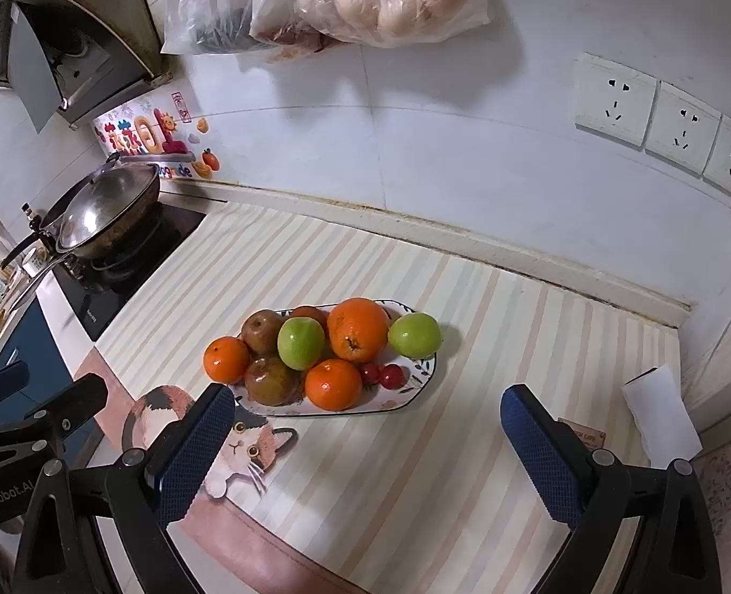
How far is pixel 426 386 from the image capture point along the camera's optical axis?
0.393 meters

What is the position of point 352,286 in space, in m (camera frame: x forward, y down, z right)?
(0.512, -0.016, -0.020)

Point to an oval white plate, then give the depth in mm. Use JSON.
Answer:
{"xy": [411, 384], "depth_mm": 381}

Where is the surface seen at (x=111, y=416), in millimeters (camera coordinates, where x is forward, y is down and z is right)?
(410, 204, -430)

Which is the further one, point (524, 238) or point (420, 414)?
point (524, 238)

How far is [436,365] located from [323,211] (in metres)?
0.360

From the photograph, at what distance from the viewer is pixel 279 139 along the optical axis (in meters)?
0.525

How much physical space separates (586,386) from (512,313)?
152 mm

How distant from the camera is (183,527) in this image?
0.300 metres

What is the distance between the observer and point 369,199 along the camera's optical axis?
1.783ft

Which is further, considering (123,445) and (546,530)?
(123,445)

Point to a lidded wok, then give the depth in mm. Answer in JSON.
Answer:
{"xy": [100, 209], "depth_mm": 513}

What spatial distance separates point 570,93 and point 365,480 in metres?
0.483

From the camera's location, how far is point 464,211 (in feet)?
1.535

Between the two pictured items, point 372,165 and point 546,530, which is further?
point 372,165

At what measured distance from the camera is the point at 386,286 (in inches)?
19.71

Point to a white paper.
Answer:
(663,416)

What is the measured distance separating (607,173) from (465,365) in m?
0.304

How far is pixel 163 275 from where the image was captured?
60.8 centimetres

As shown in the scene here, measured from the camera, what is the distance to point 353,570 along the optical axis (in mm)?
264
